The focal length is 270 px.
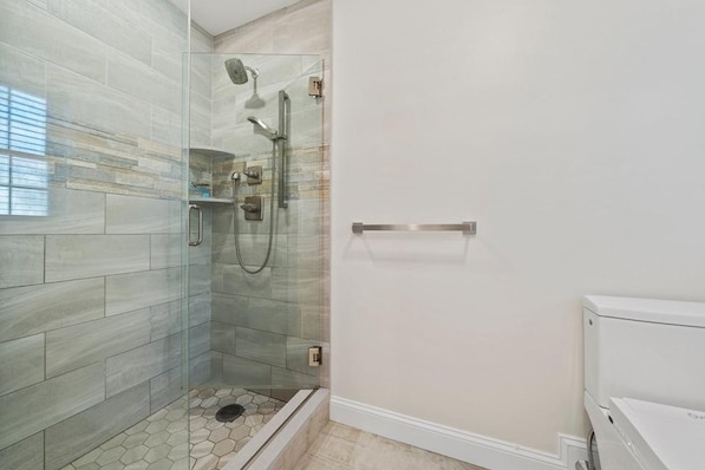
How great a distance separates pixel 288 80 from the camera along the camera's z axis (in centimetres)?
143

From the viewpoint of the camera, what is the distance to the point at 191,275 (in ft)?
4.70

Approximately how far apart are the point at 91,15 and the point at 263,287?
1.35 meters

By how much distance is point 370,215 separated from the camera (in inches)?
52.0

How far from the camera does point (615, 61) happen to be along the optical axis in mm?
951

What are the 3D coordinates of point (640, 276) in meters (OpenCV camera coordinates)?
(0.97, 0.14, 0.94)

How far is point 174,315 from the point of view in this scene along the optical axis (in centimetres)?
138

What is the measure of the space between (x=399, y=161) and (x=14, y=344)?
4.99ft

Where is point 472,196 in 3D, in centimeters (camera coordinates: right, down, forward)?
(50, -16, 114)

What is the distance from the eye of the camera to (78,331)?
104 centimetres

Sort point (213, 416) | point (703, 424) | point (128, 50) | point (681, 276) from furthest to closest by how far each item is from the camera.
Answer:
1. point (213, 416)
2. point (128, 50)
3. point (681, 276)
4. point (703, 424)

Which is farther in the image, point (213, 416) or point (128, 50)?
point (213, 416)

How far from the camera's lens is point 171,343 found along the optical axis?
4.50ft

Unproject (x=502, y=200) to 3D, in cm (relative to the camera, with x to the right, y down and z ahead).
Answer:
(60, -14, 109)

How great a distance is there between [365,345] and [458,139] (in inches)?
40.9

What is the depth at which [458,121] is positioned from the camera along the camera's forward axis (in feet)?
3.78

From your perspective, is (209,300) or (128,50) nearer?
(128,50)

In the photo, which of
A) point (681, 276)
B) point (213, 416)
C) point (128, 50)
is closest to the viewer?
point (681, 276)

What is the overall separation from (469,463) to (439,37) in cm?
181

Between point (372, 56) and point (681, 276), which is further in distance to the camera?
point (372, 56)

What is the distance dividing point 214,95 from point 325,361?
1.60 m

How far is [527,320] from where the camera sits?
107cm

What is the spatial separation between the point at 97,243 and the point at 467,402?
167 cm
